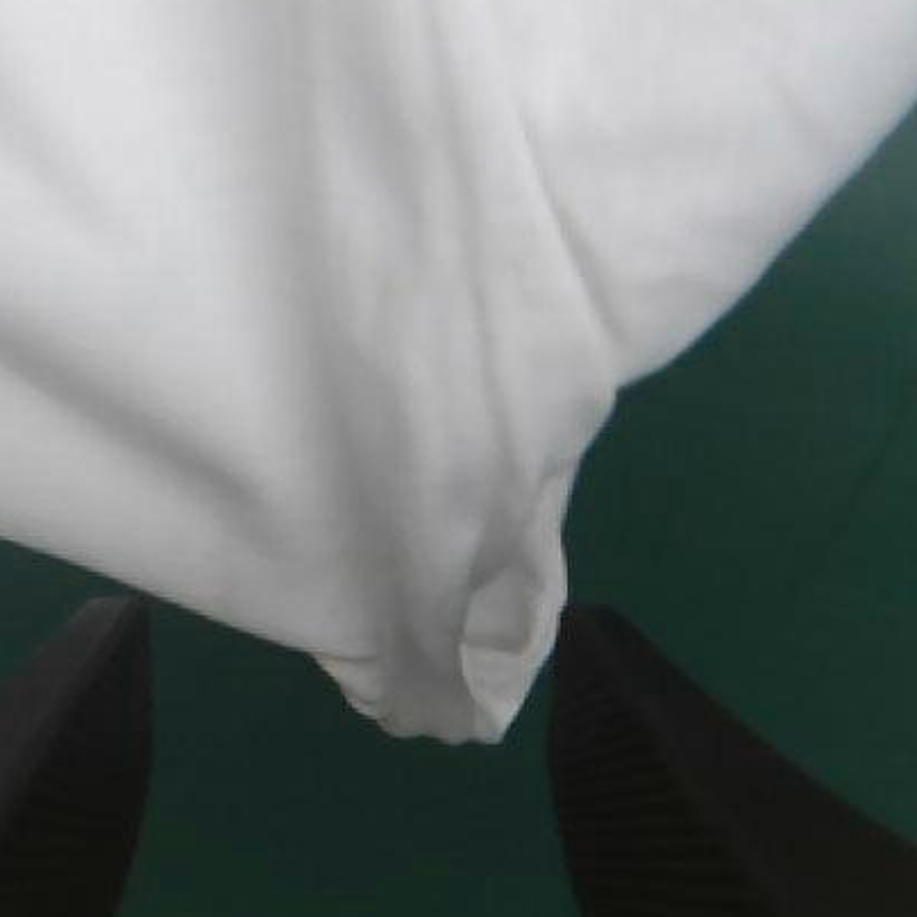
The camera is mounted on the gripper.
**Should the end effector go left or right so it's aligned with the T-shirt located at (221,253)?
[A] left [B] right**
A

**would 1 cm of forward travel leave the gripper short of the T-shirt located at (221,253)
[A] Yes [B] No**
A

